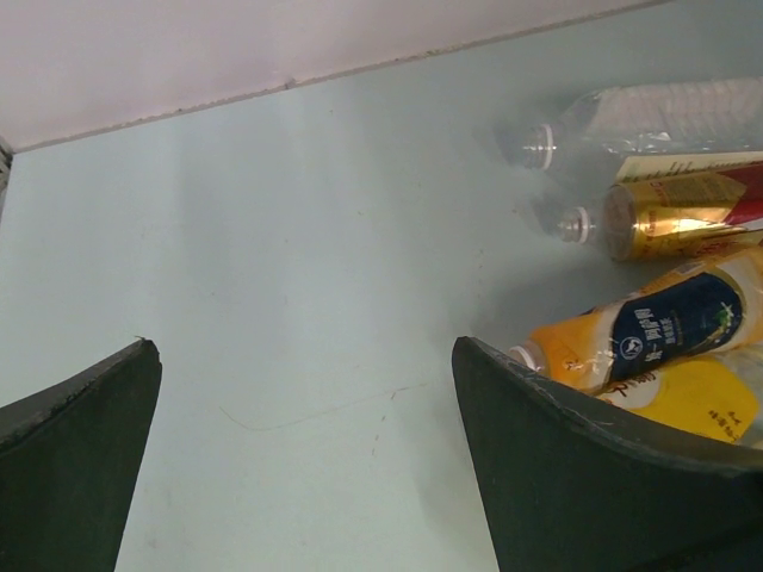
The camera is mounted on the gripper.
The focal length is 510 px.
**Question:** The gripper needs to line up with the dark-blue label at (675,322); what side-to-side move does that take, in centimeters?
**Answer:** Probably 25.0 cm right.

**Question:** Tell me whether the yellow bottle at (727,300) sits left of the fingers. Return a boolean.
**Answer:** False

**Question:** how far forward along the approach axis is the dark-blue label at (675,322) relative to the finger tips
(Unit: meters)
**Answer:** About 0.117 m, forward only.

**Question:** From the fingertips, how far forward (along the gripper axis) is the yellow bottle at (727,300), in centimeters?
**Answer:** Estimated 13.0 cm.

